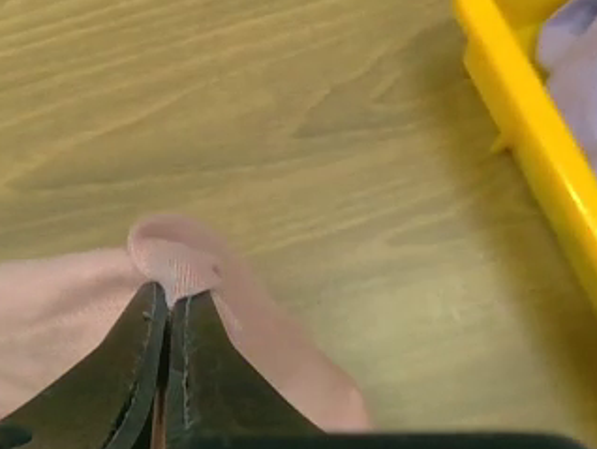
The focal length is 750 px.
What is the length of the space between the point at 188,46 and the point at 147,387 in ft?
0.896

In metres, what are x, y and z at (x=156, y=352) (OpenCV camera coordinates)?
(-0.020, 0.018, 0.103)

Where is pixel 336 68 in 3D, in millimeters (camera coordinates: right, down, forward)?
(17, -71, 340)

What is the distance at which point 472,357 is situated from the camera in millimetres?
314

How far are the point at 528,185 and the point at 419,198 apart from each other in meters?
0.046

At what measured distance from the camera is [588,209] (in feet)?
0.861

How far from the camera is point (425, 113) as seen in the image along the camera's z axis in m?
0.336

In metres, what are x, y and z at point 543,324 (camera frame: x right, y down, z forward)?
(0.099, 0.040, 0.318)

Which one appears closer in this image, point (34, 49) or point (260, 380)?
point (260, 380)

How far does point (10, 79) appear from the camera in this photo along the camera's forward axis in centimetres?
33.6

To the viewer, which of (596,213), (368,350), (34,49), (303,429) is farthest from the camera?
(34,49)

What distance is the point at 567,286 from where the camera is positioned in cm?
32.1

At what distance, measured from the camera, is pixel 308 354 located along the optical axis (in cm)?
30.9

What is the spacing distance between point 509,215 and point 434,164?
0.123ft

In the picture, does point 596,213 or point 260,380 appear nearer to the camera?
point 260,380

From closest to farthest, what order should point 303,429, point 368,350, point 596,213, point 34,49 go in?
point 303,429 < point 596,213 < point 368,350 < point 34,49

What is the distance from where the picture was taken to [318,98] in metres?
0.337

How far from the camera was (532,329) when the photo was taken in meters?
0.317

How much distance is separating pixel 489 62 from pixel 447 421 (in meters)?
0.141

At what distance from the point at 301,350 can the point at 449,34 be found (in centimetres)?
15.7

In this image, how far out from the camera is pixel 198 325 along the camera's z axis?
11.4 cm

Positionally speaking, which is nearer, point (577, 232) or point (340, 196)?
point (577, 232)
